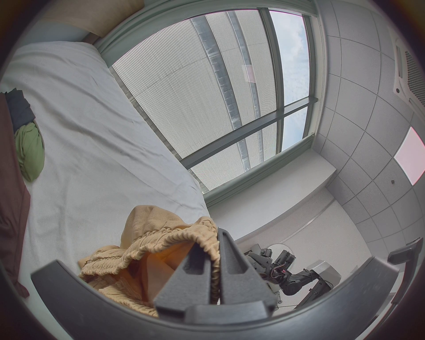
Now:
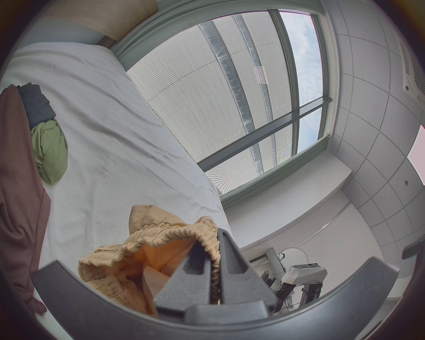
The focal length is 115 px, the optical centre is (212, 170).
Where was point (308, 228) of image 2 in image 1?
[293, 224]
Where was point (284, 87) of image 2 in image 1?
[269, 86]
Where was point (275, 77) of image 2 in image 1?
[260, 75]
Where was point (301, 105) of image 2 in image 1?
[285, 104]
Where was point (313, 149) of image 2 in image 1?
[298, 148]
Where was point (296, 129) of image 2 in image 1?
[281, 128]
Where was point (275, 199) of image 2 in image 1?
[259, 196]
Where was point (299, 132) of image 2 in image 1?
[283, 130]
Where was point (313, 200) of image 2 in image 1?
[297, 197]
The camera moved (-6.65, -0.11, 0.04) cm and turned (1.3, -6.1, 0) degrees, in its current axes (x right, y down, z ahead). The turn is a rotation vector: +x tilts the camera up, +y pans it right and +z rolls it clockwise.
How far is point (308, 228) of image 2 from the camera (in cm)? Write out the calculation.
Same point in image 1: (293, 224)
Lens distortion: too large to triangulate
Depth ≈ 182.5 cm
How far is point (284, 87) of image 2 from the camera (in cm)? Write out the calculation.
Same point in image 1: (269, 86)
Lens distortion: too large to triangulate
Depth ≈ 115.4 cm
